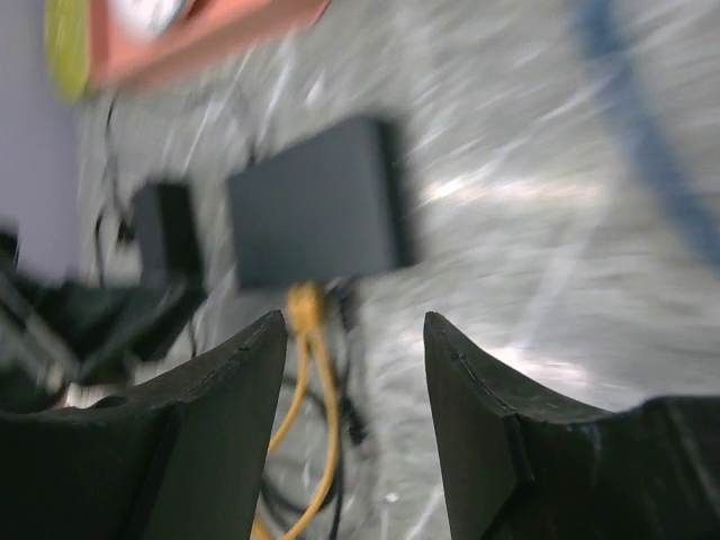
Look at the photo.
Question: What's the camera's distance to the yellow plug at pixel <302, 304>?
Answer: ~326 mm

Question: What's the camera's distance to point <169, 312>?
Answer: ~325 mm

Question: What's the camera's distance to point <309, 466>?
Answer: ~357 mm

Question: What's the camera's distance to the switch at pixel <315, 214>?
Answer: ~297 mm

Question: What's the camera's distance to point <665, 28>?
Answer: ~190 mm

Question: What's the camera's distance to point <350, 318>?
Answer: ~317 mm

